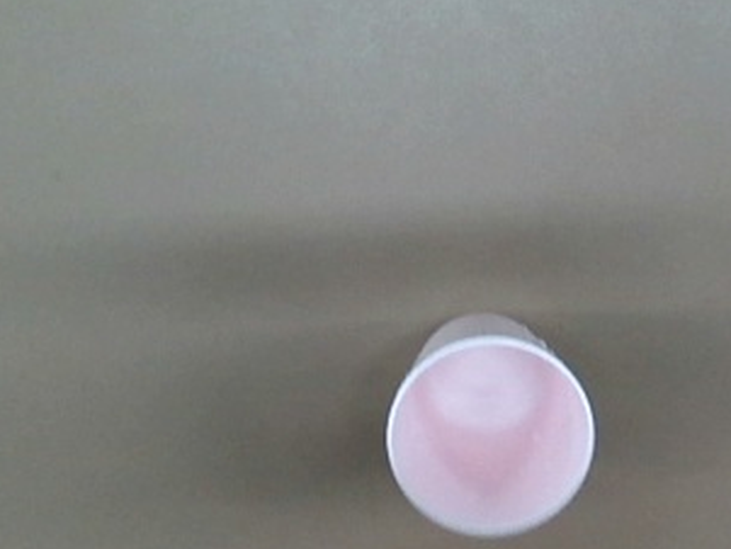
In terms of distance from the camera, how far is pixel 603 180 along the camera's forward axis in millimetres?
399

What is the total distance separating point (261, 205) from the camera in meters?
0.411

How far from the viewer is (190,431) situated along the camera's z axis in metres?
0.433

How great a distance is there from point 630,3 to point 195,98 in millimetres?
182

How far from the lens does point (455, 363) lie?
404 mm

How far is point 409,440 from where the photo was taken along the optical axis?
0.363m

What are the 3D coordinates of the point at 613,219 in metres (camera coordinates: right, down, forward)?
(0.108, -0.024, 0.402)

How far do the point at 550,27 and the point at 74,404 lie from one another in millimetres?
263

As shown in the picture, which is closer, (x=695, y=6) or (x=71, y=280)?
(x=695, y=6)

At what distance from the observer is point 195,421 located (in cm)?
43.2

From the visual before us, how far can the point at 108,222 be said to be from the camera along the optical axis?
417 millimetres

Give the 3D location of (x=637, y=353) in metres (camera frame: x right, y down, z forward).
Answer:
(0.123, 0.035, 0.413)

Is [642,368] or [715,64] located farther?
[642,368]

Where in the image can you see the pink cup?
[491,426]

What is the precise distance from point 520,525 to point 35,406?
0.226 meters

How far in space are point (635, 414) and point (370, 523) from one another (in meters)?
0.133

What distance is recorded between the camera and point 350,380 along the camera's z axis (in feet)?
1.390
